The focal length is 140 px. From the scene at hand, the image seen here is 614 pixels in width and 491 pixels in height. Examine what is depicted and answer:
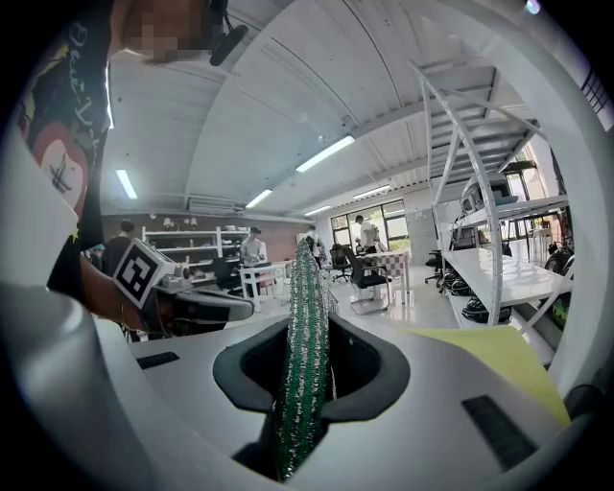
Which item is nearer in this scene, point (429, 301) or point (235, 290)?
point (429, 301)

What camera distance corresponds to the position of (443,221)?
3.82m

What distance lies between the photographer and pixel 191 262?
307.8 cm

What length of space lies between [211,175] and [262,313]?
310.8cm

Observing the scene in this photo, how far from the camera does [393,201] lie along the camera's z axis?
194.29 inches

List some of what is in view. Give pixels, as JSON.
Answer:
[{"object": "flat green glittery mesh scrubber", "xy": [305, 355]}]

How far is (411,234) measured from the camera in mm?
4555

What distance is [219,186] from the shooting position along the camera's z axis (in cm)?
318.7

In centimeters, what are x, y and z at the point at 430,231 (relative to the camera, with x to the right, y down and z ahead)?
(392.4, -41.7, 412.6)

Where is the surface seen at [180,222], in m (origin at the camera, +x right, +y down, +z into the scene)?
(-3.538, -0.557, 3.029)

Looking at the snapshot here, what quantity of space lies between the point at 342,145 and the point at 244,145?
169.0cm

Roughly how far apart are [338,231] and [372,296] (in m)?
3.19

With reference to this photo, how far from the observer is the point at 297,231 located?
551.6 cm

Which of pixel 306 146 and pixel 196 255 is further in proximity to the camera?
pixel 196 255

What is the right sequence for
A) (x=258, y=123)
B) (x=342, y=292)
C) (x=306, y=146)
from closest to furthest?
1. (x=258, y=123)
2. (x=306, y=146)
3. (x=342, y=292)

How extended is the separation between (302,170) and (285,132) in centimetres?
76.1

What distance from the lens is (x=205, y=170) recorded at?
243.8cm

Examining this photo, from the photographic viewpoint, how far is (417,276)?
3.11 metres
